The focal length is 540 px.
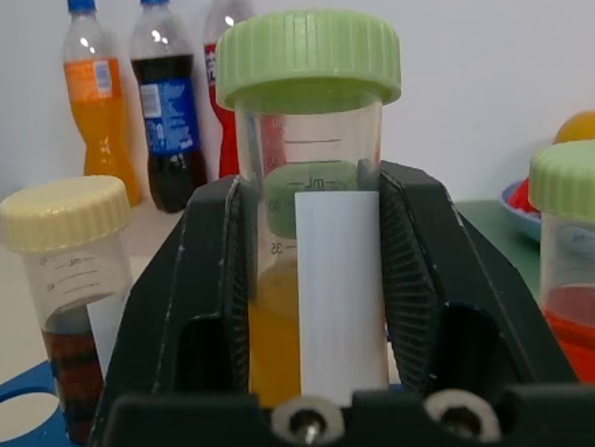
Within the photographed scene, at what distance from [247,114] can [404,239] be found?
33mm

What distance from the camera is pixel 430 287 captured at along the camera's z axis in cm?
7.0

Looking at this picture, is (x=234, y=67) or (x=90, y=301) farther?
(x=90, y=301)

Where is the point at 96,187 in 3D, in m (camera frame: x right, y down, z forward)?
(-0.056, -0.010, 0.146)

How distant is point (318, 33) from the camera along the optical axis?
0.080m

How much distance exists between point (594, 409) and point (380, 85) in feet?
0.173

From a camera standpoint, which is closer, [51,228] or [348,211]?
[348,211]

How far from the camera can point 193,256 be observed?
0.075 meters

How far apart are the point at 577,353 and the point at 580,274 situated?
21mm

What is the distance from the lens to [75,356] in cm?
14.9

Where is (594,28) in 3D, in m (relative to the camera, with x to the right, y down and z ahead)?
(0.257, -0.170, 0.471)

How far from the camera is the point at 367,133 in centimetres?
9.1

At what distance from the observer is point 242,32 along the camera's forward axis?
8.3 cm

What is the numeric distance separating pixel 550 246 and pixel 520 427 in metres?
0.098

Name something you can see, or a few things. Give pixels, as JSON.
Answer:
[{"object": "yellow tube", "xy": [309, 186]}]

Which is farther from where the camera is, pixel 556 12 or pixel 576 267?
pixel 556 12

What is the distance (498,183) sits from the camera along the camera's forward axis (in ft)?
1.762

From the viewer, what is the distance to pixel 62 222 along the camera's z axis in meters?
0.129
